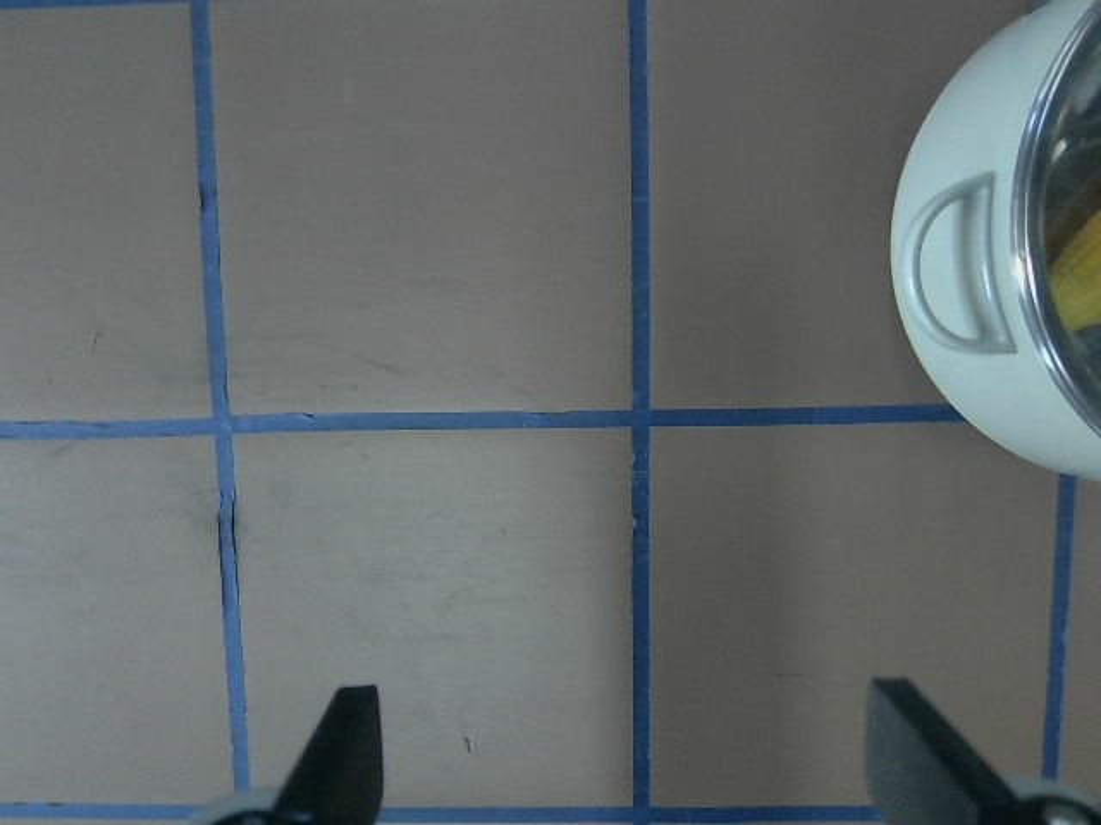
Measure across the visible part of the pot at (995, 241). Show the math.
Actual span ~ 17.9 cm
Edges: (996, 36), (996, 439)
Span in pixels = 439 - 36 = 403 px
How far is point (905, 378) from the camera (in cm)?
43.7
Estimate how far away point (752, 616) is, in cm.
45.3
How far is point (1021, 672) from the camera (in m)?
0.452
